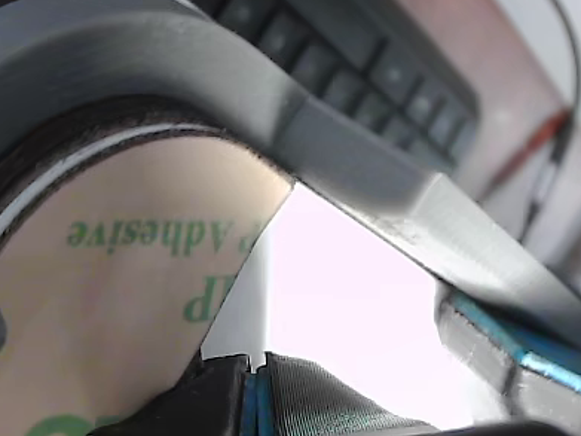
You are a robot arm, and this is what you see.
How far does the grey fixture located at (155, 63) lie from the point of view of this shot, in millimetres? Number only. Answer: 107
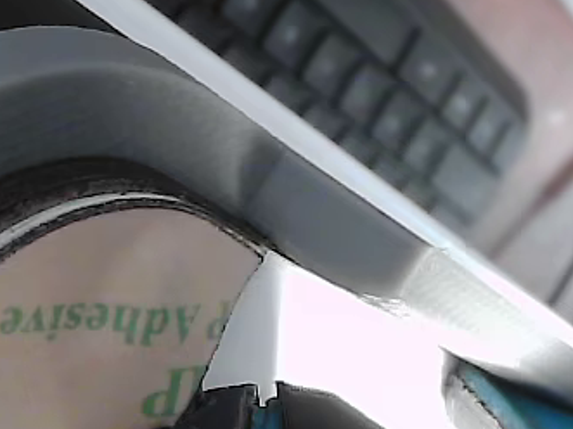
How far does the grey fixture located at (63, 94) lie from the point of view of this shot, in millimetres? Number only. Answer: 105
